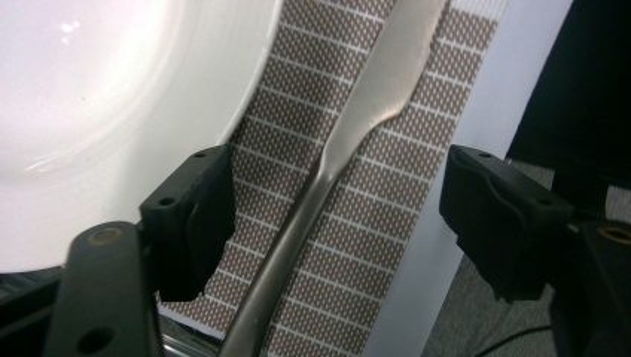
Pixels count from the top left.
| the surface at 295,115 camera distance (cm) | 13.2 |
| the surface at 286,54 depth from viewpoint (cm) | 12.8 |
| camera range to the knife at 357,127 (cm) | 12.7 |
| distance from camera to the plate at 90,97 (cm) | 13.3 |
